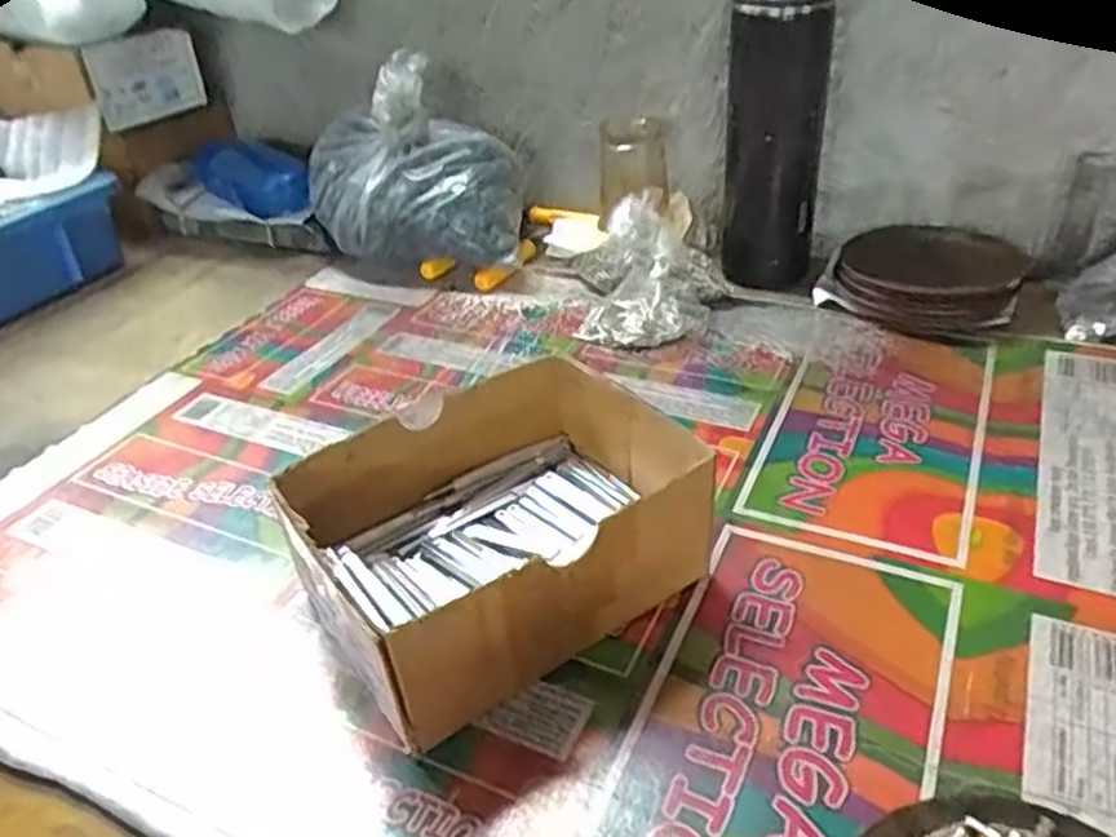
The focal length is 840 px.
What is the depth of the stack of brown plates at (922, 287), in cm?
57.8
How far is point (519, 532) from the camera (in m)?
0.342
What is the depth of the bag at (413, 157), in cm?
66.6
